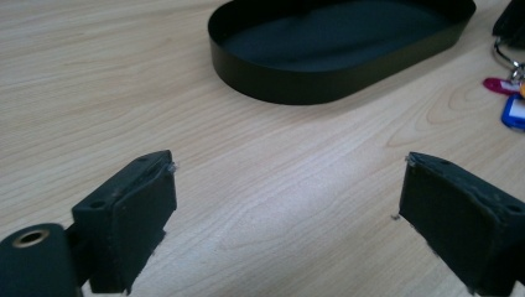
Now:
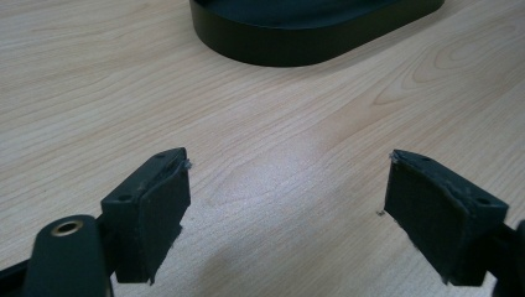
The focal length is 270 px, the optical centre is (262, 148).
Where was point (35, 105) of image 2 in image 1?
[62, 139]
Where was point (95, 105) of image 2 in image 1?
[117, 141]
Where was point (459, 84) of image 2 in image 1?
[475, 127]
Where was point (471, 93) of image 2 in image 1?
[486, 137]
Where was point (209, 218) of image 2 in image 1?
[221, 262]
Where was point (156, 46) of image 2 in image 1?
[176, 81]
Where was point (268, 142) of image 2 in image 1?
[280, 184]
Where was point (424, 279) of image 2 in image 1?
out of view
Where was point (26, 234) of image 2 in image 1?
hidden
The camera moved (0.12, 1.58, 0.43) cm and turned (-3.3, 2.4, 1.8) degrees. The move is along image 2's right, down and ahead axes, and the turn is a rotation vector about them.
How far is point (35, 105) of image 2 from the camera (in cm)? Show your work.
Same point in image 1: (62, 139)
Lens distortion: small
Corrected for the turn = (62, 139) rotated by (3.3, -2.4, -1.8) degrees = (43, 130)
Disparity in y = 130 − 105 = 25 px
Pixels from centre = 130 − 148 = -18 px
Depth = (focal length × move down − pixels from centre × move ahead) / disparity = (270 × 1.58 − (-18) × 0.43) / 25 = (426.6 − (-7.74)) / 25 = 434.34 / 25 = 17.4 cm
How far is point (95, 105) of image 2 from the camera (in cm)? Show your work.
Same point in image 1: (117, 141)
Lens distortion: small
Corrected for the turn = (117, 141) rotated by (3.3, -2.4, -1.8) degrees = (101, 130)
Disparity in y = 130 − 105 = 25 px
Pixels from centre = 130 − 148 = -18 px
Depth = (focal length × move down − pixels from centre × move ahead) / disparity = (270 × 1.58 − (-18) × 0.43) / 25 = (426.6 − (-7.74)) / 25 = 434.34 / 25 = 17.4 cm
